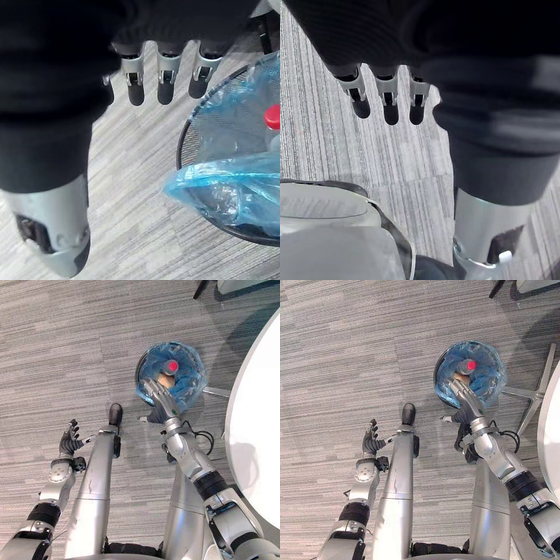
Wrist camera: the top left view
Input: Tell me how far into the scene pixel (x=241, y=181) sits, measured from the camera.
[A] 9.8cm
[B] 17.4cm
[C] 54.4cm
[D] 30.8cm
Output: B
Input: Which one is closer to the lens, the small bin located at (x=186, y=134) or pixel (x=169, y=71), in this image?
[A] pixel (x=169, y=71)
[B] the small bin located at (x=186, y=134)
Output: A
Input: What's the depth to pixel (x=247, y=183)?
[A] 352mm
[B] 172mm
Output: B
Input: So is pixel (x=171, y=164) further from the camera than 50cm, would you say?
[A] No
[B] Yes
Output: B
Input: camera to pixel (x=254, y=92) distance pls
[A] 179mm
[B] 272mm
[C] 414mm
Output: B
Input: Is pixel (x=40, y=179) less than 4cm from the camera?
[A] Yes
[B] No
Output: B
